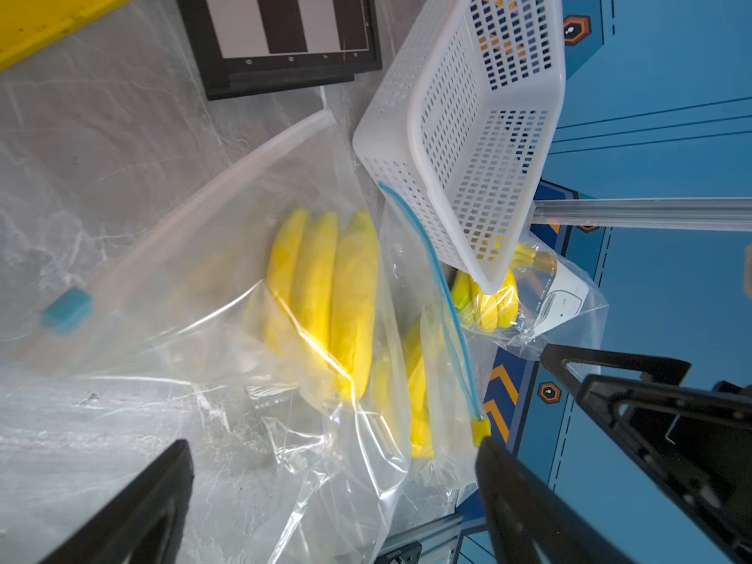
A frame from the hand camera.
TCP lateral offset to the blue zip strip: right 75mm
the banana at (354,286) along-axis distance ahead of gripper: 154mm
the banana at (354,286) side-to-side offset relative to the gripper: right 13mm
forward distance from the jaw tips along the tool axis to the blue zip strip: 268mm
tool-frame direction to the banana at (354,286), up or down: down
